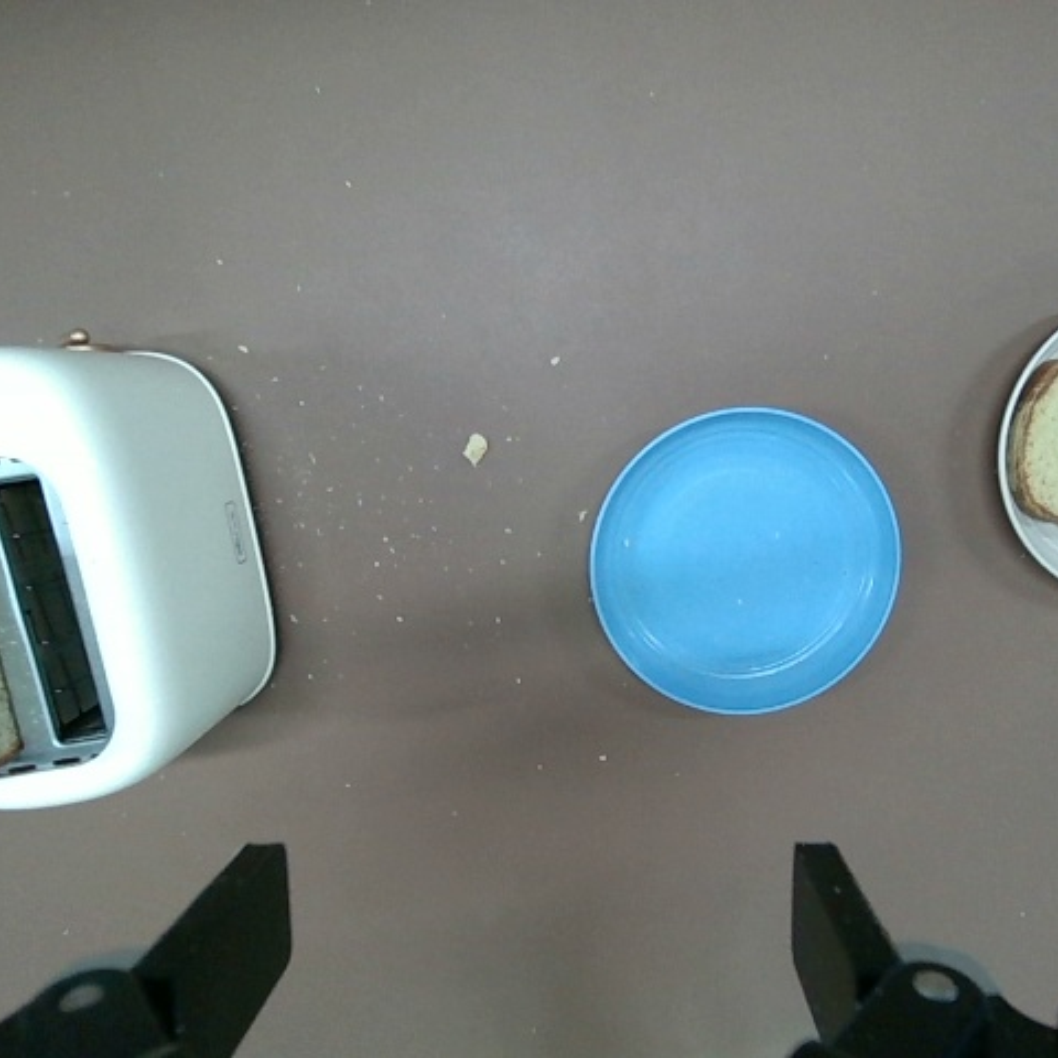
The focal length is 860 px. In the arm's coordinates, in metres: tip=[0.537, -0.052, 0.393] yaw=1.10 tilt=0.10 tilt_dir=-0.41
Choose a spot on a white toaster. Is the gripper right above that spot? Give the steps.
White toaster: at (84, 468)
Going straight down, the gripper lands at: (578, 518)
Offset right in the picture ≈ -0.224 m
Offset up in the picture ≈ 0.056 m
Picture right, in the arm's axes = (cos(yaw), sin(yaw)) = (cos(1.10), sin(1.10)) = (0.454, 0.891)
Picture up, in the arm's axes = (-sin(yaw), cos(yaw)) = (-0.891, 0.454)
Move = offset right * picture right + offset up * picture up = -0.224 * (0.454, 0.891) + 0.056 * (-0.891, 0.454) = (-0.152, -0.174) m
Goal = tip + move = (0.537, -0.052) + (-0.152, -0.174) = (0.385, -0.226) m
Length of the move = sqrt((-0.152)^2 + (-0.174)^2) = 0.231 m
Lined up (within 0.02 m)? 0.231 >= 0.02, so no
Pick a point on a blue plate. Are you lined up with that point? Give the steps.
Blue plate: at (746, 545)
Going straight down, the gripper lands at: (578, 518)
Offset right in the picture ≈ 0.110 m
Offset up in the picture ≈ -0.019 m
Picture right, in the arm's axes = (cos(yaw), sin(yaw)) = (cos(1.10), sin(1.10)) = (0.454, 0.891)
Picture up, in the arm's axes = (-sin(yaw), cos(yaw)) = (-0.891, 0.454)
Move = offset right * picture right + offset up * picture up = 0.110 * (0.454, 0.891) + (-0.019) * (-0.891, 0.454) = (0.067, 0.089) m
Goal = tip + move = (0.537, -0.052) + (0.067, 0.089) = (0.604, 0.037) m
Length of the move = sqrt(0.067^2 + 0.089^2) = 0.111 m
Lined up (within 0.02 m)? 0.111 >= 0.02, so no
